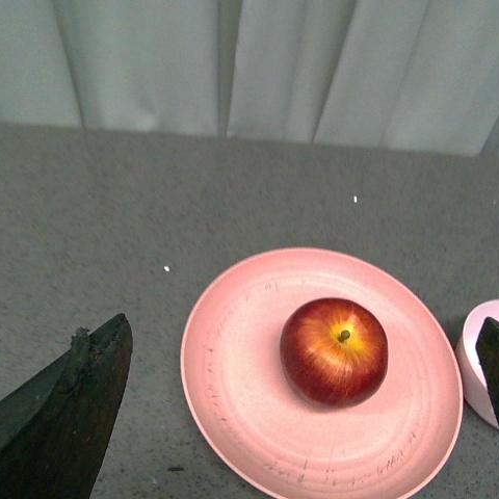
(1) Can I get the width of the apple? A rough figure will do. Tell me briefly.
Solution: The true width of the apple is 8 centimetres.
